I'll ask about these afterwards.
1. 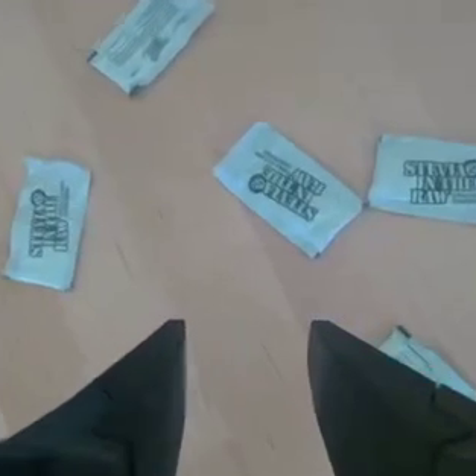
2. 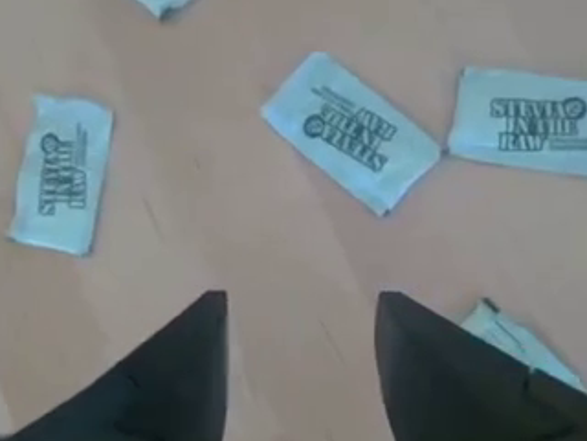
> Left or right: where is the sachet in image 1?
left
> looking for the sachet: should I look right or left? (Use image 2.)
left
